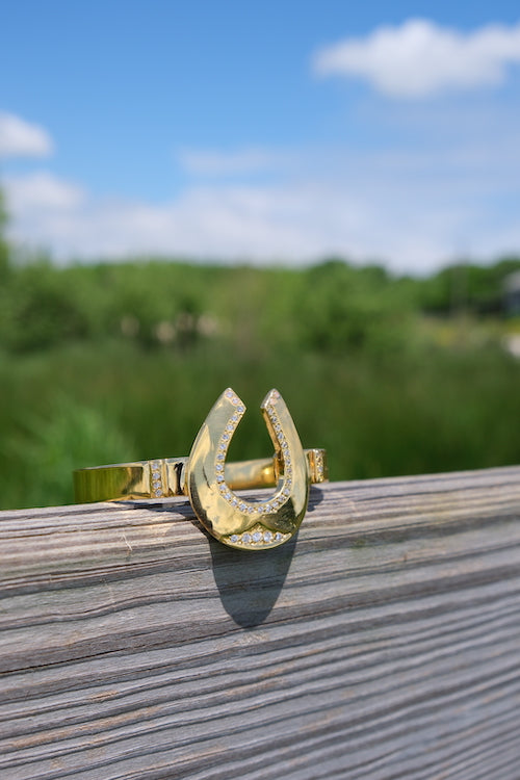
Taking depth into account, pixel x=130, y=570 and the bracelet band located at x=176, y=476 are 2.8 centimetres apart.
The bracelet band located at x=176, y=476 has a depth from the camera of 21.3 centimetres.
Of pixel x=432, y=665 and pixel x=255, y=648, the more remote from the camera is pixel x=432, y=665.
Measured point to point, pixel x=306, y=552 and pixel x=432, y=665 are 5.2 centimetres apart.
